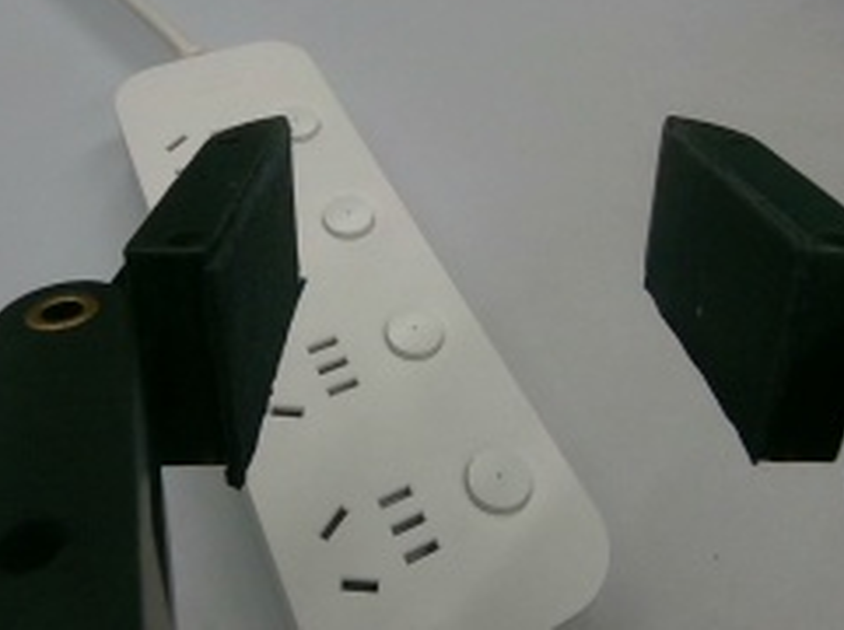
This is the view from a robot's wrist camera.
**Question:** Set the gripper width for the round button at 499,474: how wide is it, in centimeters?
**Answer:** about 1.4 centimeters

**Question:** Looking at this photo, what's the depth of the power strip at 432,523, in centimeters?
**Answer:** about 16.4 centimeters

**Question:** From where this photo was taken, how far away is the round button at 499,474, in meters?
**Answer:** about 0.170 meters

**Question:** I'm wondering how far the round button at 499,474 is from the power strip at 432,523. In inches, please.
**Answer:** about 0.7 inches

